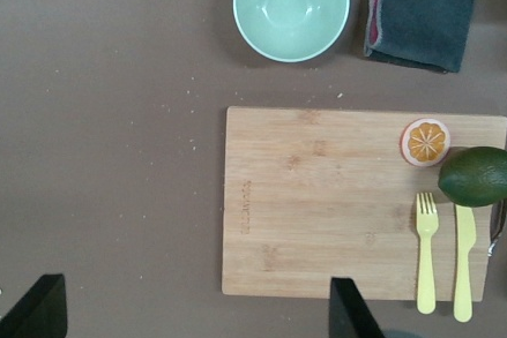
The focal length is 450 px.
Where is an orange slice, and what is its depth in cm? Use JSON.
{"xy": [425, 140], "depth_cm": 51.7}
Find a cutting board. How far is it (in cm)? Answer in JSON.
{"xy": [322, 187], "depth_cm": 53.5}
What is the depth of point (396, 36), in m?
0.475
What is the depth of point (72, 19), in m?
0.519
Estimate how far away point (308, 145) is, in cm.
52.7
